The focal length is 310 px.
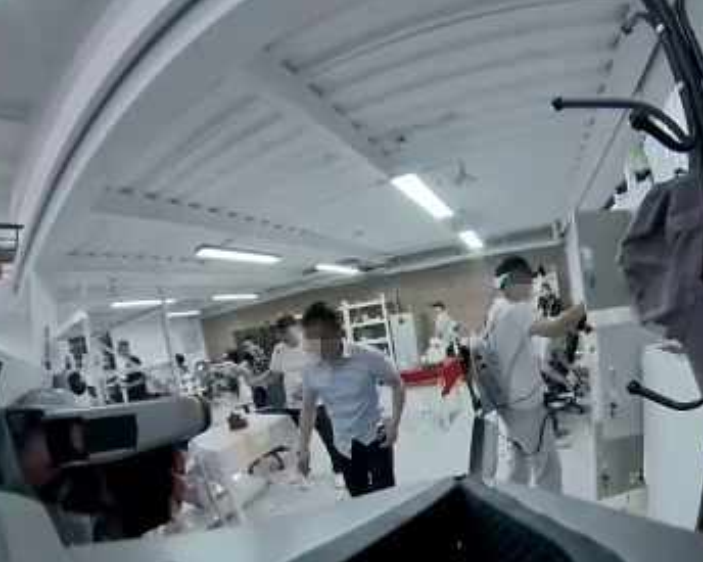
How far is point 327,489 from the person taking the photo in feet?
8.501

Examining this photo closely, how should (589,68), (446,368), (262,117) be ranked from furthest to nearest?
(446,368) → (262,117) → (589,68)

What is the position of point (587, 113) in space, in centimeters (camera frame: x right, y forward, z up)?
(171.3, 183.6, 143.0)

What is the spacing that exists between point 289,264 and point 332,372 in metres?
3.703

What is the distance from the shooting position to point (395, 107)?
6.739 feet

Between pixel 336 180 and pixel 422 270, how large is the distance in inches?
87.61

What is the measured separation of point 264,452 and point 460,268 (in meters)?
3.581

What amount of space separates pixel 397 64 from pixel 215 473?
120.42 inches

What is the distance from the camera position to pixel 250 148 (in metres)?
2.466

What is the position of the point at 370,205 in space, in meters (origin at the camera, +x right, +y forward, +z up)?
(0.214, 3.901, 0.938)

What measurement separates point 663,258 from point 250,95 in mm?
2203

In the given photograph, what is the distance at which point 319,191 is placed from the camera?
338.0cm

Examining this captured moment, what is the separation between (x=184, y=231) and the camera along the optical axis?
3576 mm

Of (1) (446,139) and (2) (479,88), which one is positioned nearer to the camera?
(2) (479,88)

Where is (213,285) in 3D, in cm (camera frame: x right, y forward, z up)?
(-239.7, 556.9, -3.4)

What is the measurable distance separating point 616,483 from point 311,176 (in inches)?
128.28

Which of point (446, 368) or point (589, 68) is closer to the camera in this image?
point (589, 68)

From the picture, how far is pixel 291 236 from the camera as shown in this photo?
450.0 centimetres

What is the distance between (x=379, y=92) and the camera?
190.8cm

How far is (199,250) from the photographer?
364.1 centimetres

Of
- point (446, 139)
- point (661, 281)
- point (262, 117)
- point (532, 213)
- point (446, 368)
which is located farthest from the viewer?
point (532, 213)

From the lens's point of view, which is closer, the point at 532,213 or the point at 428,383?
the point at 428,383

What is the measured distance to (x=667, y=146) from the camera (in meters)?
0.201
